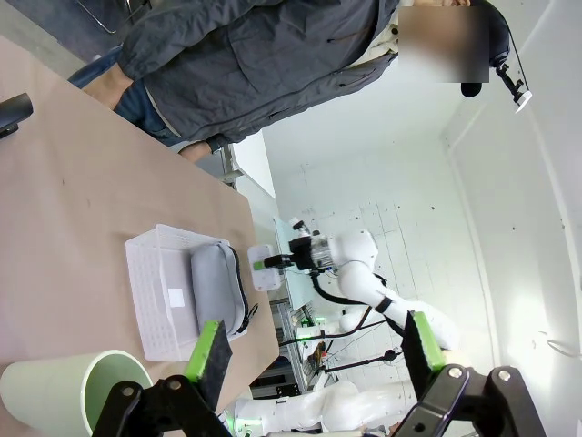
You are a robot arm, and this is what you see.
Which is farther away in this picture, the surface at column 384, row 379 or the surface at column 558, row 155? the surface at column 384, row 379
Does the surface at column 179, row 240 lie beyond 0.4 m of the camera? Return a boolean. true
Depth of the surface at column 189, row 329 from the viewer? ~0.608 m
